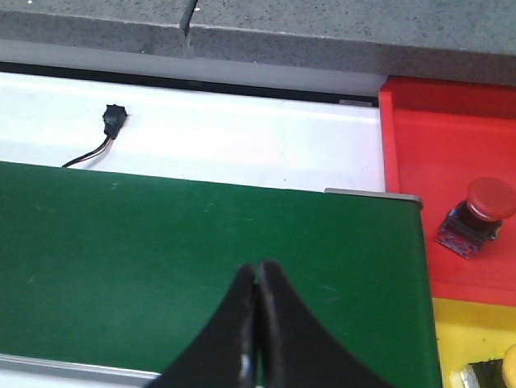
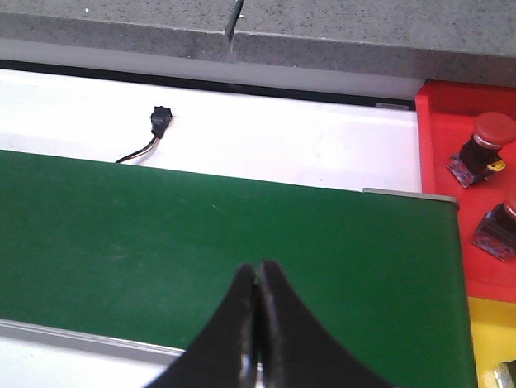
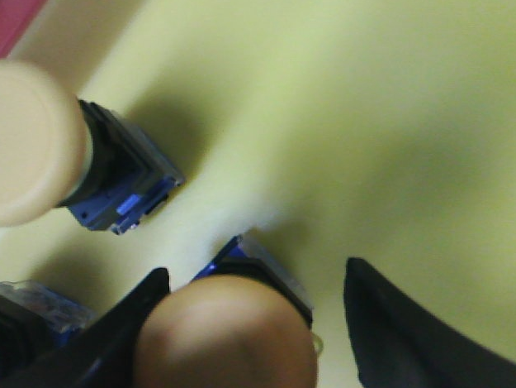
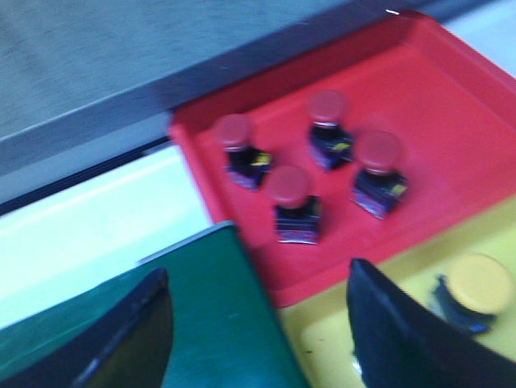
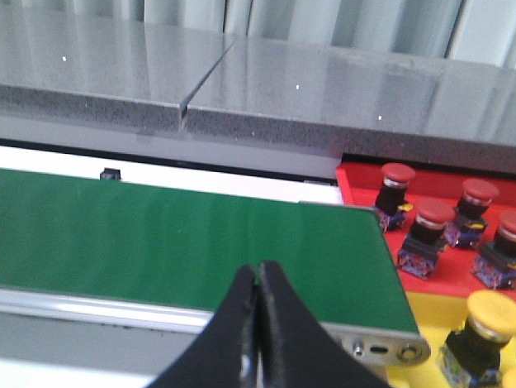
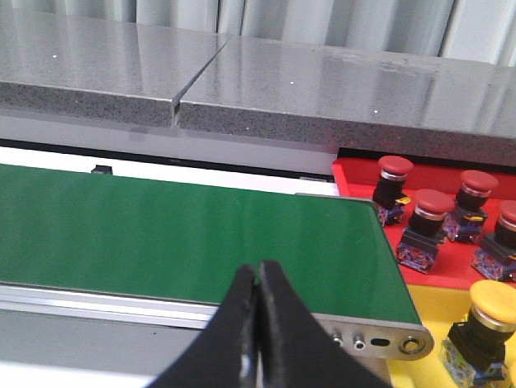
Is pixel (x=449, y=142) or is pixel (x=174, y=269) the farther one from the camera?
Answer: Pixel (x=449, y=142) is further away.
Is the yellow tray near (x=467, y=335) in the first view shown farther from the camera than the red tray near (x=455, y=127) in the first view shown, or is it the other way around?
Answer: The red tray, I'd say.
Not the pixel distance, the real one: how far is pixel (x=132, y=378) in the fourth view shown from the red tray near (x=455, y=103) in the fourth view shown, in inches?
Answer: Estimated: 17.1 in.
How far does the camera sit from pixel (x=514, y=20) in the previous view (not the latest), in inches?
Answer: It's about 38.5 in away.
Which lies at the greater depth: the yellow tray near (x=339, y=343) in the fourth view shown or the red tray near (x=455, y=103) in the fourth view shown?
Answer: Farther: the red tray
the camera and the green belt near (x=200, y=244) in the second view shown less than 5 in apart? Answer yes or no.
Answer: No
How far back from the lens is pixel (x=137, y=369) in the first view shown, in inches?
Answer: Roughly 10.4 in from the viewpoint.
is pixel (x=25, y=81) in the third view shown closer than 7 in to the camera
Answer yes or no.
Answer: Yes
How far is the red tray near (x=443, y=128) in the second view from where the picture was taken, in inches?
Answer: That's 18.5 in.
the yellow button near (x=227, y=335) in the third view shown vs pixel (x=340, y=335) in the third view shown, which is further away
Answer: The farther one is pixel (x=340, y=335) in the third view shown.
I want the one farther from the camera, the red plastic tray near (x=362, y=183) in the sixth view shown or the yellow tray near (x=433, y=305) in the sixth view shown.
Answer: The farther one is the red plastic tray.
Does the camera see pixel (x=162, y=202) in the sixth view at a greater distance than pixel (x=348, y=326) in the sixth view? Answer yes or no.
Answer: Yes
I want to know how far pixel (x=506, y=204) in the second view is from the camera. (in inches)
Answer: I'd say 13.2 in.
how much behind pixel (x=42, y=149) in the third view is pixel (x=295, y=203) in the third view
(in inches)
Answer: Just about 2.7 in.
